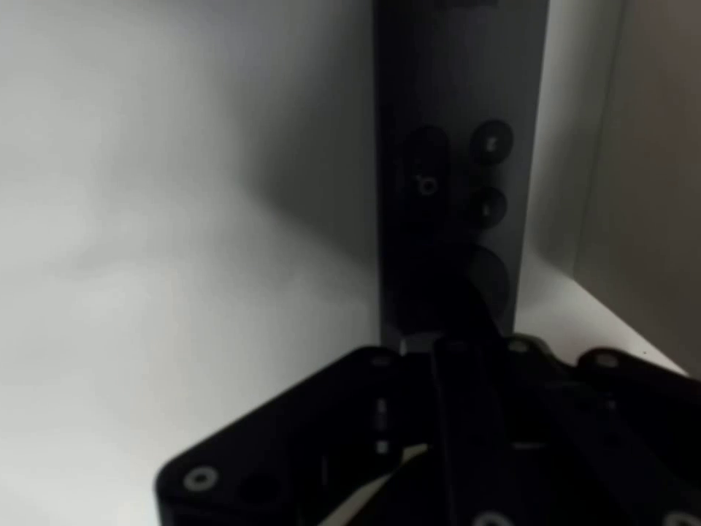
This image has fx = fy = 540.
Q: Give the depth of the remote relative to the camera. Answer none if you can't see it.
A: Depth: 141 millimeters.
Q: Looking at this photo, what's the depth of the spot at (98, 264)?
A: The spot at (98, 264) sits about 149 millimeters away.
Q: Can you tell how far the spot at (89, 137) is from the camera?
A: Maybe 135 millimeters.
